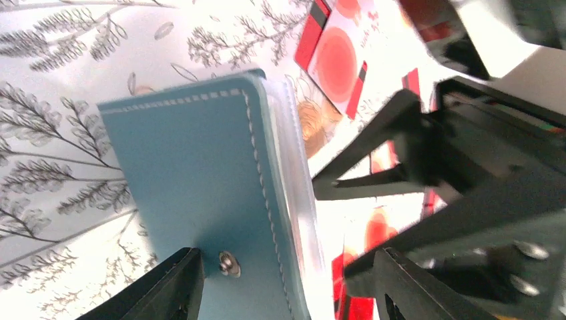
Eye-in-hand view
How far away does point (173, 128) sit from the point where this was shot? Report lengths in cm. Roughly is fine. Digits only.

8

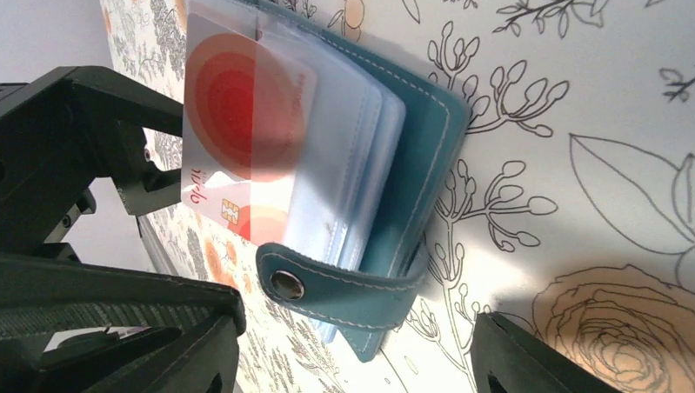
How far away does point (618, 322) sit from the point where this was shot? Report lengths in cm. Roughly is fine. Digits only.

7

